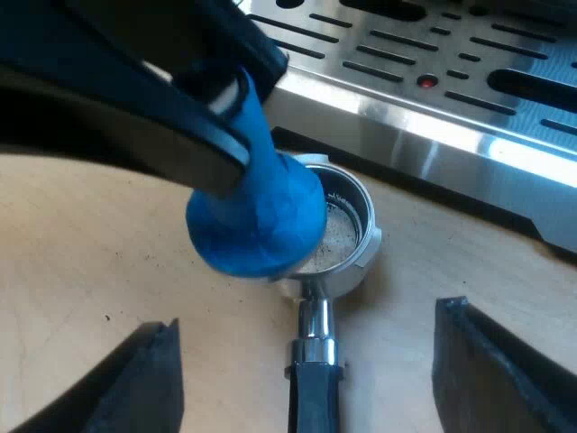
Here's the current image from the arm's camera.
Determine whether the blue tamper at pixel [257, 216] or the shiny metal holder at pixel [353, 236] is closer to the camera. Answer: the blue tamper
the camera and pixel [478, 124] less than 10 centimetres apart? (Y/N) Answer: N
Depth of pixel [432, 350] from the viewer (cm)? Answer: approximately 26.6 centimetres
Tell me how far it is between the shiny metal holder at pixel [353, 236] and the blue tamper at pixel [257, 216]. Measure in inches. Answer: approximately 3.5 inches
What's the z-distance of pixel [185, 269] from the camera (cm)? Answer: approximately 31.1 centimetres
